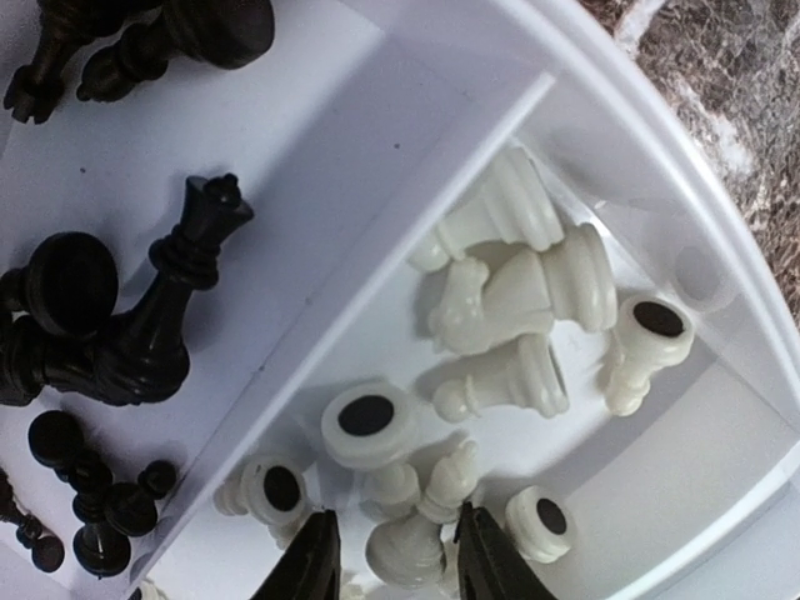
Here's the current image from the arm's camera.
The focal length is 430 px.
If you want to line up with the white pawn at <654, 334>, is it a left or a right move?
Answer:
Going by the photo, right.
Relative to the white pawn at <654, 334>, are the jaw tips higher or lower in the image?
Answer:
The jaw tips are lower in the image.
